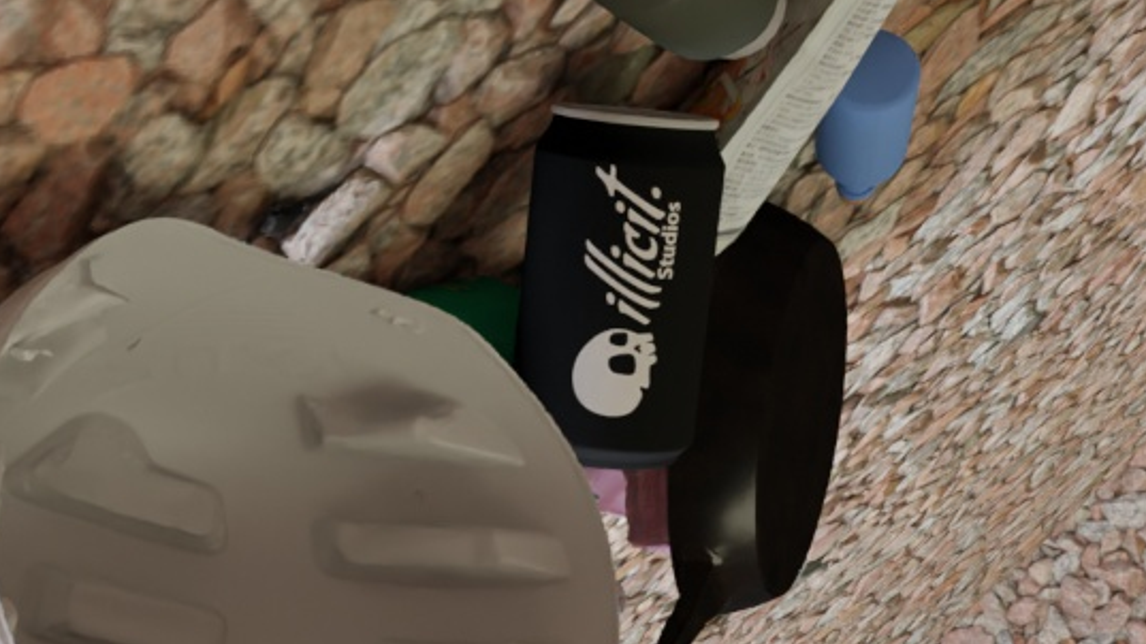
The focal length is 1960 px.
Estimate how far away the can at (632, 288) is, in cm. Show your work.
Opposite edges: (629, 108), (593, 468)
True size ~ 15.3 cm
Apparent size = sqrt((629 - 593)**2 + (468 - 108)**2) = 362 px
Depth = focal length * true size / apparent size = 1960 * 15.3 / 362 = 82.8 cm
